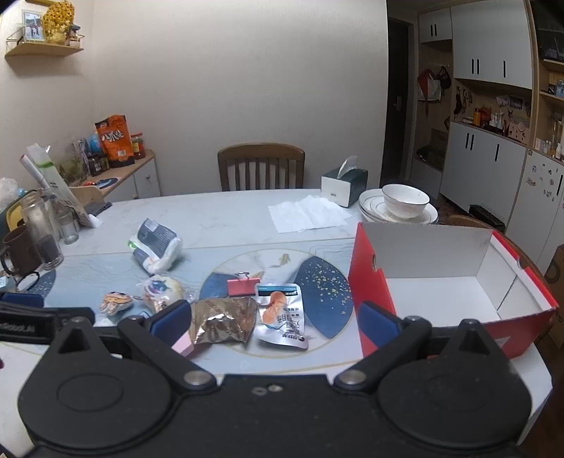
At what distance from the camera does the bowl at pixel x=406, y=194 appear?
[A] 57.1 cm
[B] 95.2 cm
A

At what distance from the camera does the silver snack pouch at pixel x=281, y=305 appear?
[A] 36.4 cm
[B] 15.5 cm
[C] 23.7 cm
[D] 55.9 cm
A

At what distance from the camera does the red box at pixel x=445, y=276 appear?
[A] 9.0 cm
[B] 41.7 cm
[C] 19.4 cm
B

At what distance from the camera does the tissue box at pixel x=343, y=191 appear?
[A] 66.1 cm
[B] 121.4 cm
A

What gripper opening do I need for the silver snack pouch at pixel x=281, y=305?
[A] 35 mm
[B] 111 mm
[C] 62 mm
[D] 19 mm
C

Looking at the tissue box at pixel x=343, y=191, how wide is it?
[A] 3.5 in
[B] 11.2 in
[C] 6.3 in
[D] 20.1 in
A

